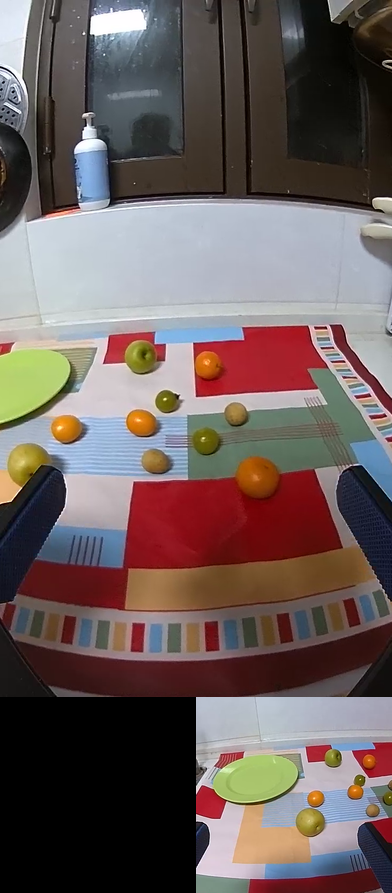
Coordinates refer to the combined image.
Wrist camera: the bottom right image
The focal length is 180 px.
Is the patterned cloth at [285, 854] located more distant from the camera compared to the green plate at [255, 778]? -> no
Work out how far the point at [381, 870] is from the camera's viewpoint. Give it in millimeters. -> Approximately 81 millimeters.
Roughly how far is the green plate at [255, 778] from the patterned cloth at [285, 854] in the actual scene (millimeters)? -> 244 millimeters
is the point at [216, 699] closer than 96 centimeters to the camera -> yes
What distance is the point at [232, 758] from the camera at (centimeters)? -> Depth: 55.3 centimeters.
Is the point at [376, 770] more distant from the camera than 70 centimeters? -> no
